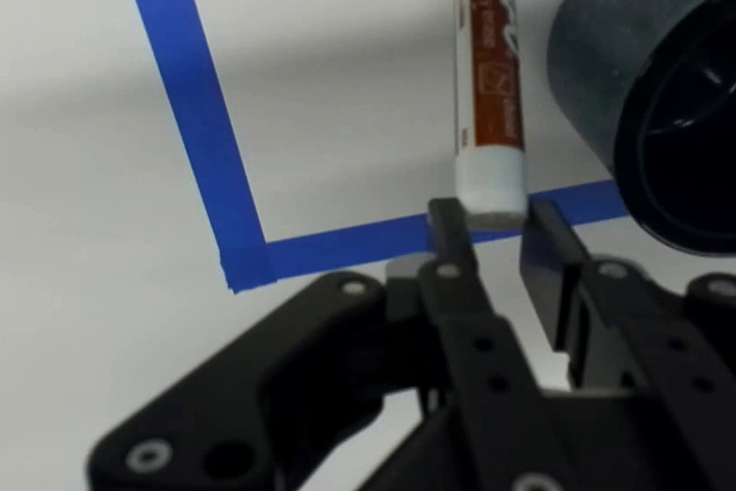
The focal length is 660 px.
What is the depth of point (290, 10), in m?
0.276
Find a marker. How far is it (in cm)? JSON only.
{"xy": [492, 44], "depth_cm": 18.5}
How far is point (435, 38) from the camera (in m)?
0.286
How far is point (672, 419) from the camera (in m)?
0.082
